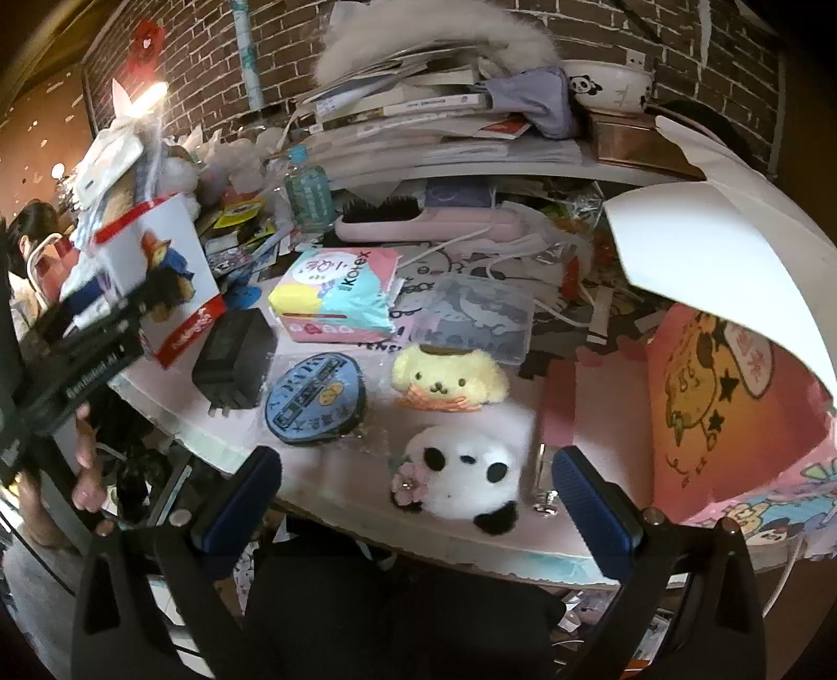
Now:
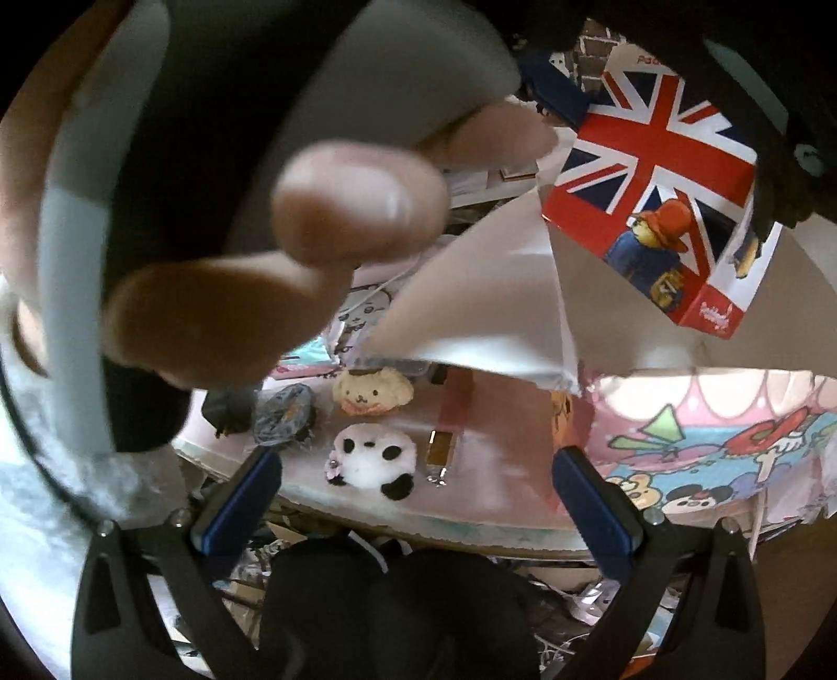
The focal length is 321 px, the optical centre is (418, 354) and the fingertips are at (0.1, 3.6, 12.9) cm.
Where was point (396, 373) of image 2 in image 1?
[490, 359]
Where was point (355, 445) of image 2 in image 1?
[448, 460]
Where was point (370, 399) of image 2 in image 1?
[452, 390]
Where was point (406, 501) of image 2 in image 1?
[506, 535]
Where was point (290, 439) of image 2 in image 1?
[331, 434]
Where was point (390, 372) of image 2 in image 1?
[483, 357]
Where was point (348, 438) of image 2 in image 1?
[431, 447]
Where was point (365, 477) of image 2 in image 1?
[459, 506]
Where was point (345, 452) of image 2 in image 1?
[429, 467]
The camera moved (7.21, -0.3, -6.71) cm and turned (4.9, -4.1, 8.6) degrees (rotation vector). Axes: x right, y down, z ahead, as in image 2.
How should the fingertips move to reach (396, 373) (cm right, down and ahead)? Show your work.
In image 1: (490, 359)
Lens distortion: small
Without the rotation = (490, 359) rotated by (-4.9, 4.1, -8.6) degrees = (517, 374)
Disparity in x = 517 - 396 = 121 px
Pixels from centre = 517 - 418 = 99 px
Depth = (focal length * move right - pixels from centre * move ahead) / disparity = (321 * 7.21 - 99 * (-6.71)) / 121 = (2314.41 - (-664.29)) / 121 = 2978.7 / 121 = 24.6 cm
Right of the camera = (x - centre x) * depth / focal length = (396 - 418) * 24.6 / 321 = -1.7 cm
Down from the camera = (y - centre y) * depth / focal length = (373 - 354) * 24.6 / 321 = 1.5 cm
Offset = (right, down, depth) - fingertips = (-1.7, 1.5, 24.6) - (0.1, 3.6, 12.9) = (-1.8, -2.1, 11.7) cm
Would closing now pinch that exact spot? no
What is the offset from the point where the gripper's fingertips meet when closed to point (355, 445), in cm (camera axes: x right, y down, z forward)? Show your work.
In image 1: (448, 460)
Lens distortion: small
Without the rotation = (448, 460) rotated by (-4.9, 4.1, -8.6) degrees = (491, 485)
Disparity in x = 491 - 355 = 136 px
Pixels from centre = 491 - 418 = 73 px
Depth = (focal length * move right - pixels from centre * move ahead) / disparity = (321 * 7.21 - 73 * (-6.71)) / 136 = (2314.41 - (-489.83)) / 136 = 2804.24 / 136 = 20.6 cm
Right of the camera ≈ -4.2 cm
Down from the camera ≈ 6.1 cm
Offset = (right, down, depth) - fingertips = (-4.2, 6.1, 20.6) - (0.1, 3.6, 12.9) = (-4.3, 2.5, 7.7) cm
Would closing now pinch that exact spot? no
